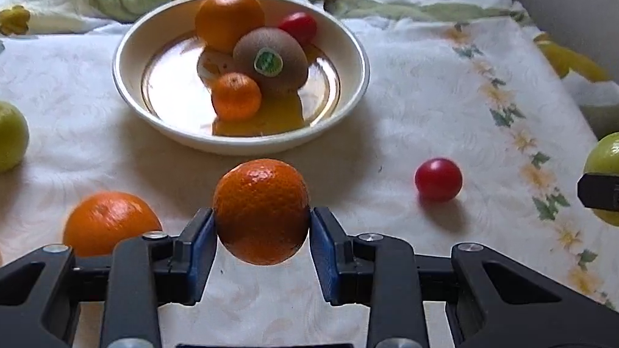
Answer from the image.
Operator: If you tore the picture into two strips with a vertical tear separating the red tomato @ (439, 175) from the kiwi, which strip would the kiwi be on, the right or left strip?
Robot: left
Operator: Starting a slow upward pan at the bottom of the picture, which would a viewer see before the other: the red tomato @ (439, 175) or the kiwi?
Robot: the red tomato
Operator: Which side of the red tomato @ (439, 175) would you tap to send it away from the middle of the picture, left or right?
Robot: left
